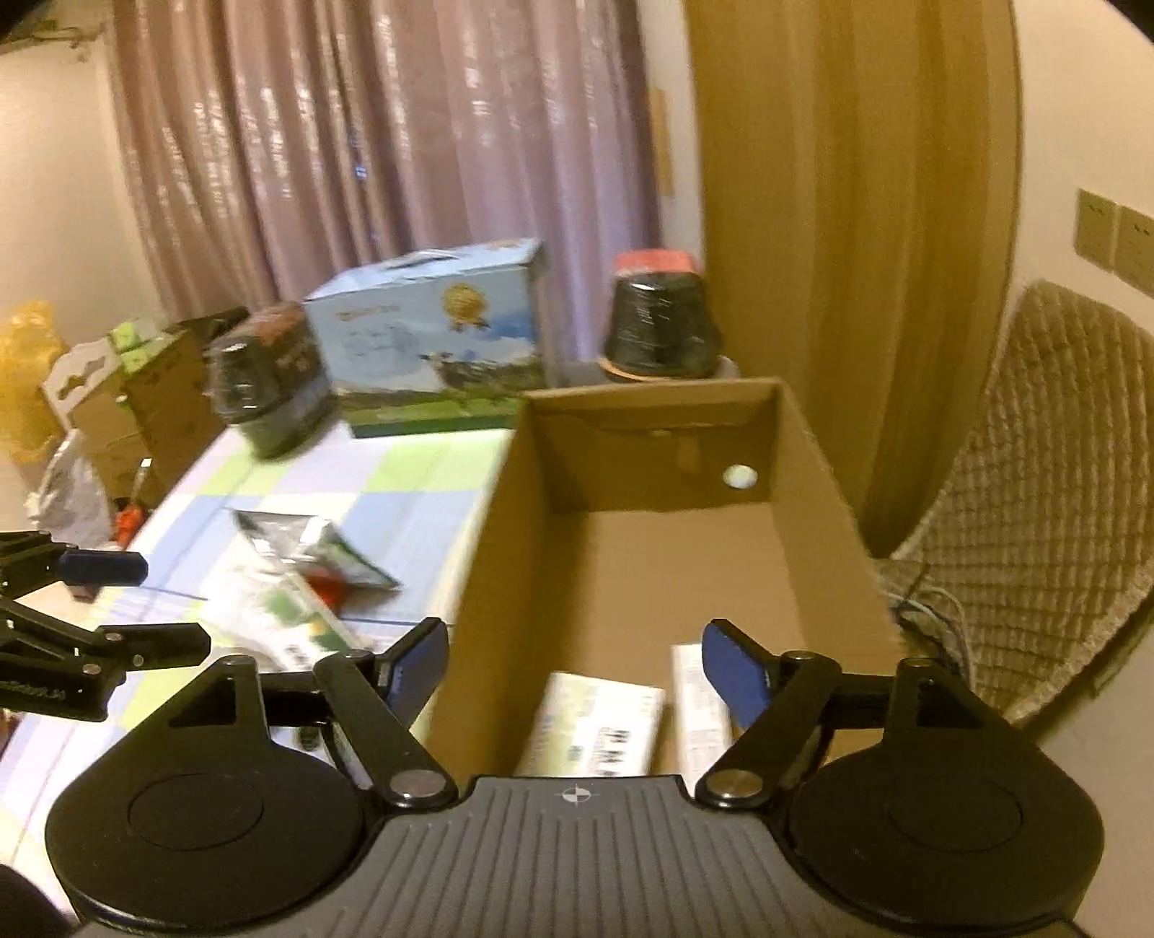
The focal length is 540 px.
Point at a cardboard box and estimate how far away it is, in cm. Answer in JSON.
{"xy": [614, 539], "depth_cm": 48.0}
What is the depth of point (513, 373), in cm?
60.0
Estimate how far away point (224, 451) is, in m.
0.719
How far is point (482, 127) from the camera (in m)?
1.221
